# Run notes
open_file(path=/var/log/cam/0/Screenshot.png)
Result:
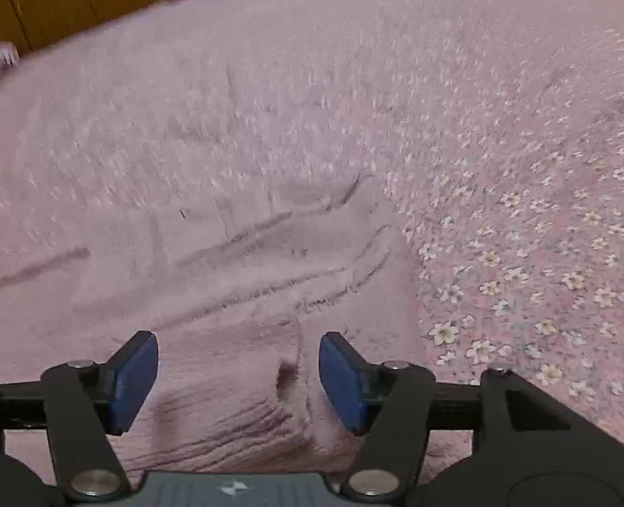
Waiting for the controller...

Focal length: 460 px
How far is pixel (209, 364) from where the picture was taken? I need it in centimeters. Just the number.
18.2
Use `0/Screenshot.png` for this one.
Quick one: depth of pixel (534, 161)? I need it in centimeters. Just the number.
28.3
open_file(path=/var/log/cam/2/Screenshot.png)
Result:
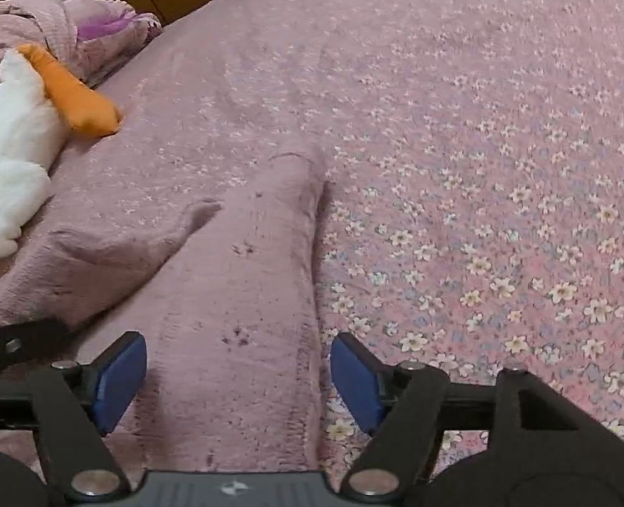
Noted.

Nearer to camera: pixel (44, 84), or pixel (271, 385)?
pixel (271, 385)
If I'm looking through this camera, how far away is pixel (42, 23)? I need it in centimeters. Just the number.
91.6
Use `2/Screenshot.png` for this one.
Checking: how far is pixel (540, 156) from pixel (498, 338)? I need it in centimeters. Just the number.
11.7
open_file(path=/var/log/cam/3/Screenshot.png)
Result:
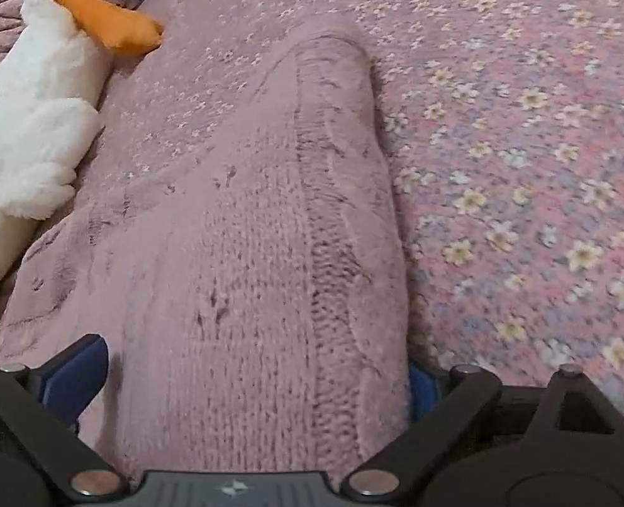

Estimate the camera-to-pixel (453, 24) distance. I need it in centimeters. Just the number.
20.5
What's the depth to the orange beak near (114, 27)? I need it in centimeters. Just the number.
60.7
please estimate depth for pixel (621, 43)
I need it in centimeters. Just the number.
13.3
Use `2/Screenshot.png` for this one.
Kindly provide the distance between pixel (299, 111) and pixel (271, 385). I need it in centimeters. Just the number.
32.7
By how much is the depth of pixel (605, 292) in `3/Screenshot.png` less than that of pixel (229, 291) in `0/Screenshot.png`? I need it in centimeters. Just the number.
12.9
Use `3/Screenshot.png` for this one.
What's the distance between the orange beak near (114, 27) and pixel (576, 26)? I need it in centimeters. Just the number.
66.2
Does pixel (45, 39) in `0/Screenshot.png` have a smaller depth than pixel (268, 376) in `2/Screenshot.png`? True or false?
False
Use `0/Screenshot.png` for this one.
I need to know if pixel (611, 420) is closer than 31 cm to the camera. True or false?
True
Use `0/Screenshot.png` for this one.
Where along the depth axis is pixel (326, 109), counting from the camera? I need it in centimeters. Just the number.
39.9
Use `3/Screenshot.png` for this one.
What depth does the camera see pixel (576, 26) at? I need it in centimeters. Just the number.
15.2
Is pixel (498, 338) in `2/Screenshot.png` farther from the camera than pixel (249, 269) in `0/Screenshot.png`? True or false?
False
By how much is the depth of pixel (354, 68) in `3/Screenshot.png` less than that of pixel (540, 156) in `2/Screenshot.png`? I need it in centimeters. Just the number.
4.6
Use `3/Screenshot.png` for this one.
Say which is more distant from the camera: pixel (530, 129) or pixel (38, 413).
pixel (530, 129)
